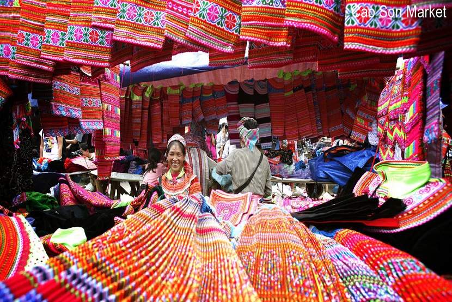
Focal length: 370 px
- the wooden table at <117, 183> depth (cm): 505
